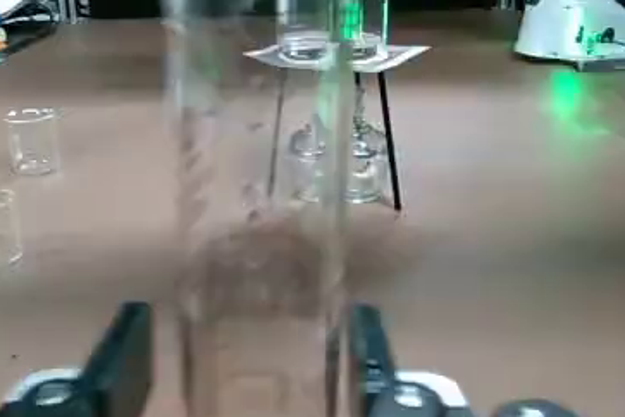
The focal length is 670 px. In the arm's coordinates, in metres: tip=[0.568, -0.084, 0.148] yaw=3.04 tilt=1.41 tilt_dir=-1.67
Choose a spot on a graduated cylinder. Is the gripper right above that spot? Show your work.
Graduated cylinder: pixel (252, 209)
Where the gripper would land: (251, 333)
Offset right in the picture ≈ 0.005 m
Offset up in the picture ≈ -0.026 m, ignoring height (the point only appears above the landing spot because of the viewpoint)
Picture right, in the arm's axes = (cos(yaw), sin(yaw)) = (cos(3.04), sin(3.04)) = (-0.995, 0.101)
Picture up, in the arm's axes = (-sin(yaw), cos(yaw)) = (-0.101, -0.995)
Move = offset right × picture right + offset up × picture up = 0.005 × (-0.995, 0.101) + (-0.026) × (-0.101, -0.995) = (-0.002, 0.026) m
Target = tip + move = (0.568, -0.084) + (-0.002, 0.026) = (0.566, -0.058) m
Distance to move = √((-0.002)² + 0.026²) = 0.026 m
Lined up (within 0.02 m)? 0.026 ≥ 0.02, so no
